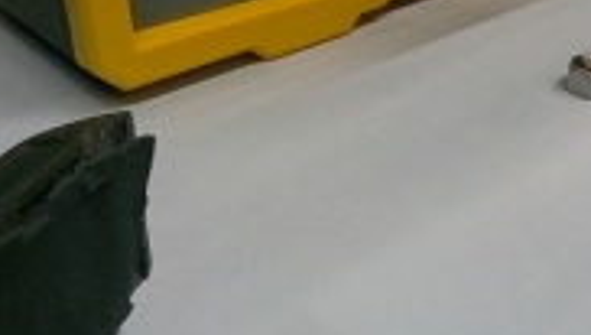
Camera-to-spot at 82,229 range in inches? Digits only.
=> 3.2
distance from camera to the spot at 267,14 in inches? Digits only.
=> 12.3
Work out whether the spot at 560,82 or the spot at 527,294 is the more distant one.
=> spot at 560,82
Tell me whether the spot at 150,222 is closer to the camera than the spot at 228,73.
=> yes
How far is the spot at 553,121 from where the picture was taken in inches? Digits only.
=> 10.9
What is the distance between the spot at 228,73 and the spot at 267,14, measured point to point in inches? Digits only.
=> 1.2
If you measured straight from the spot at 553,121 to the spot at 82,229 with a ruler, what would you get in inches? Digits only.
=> 9.2
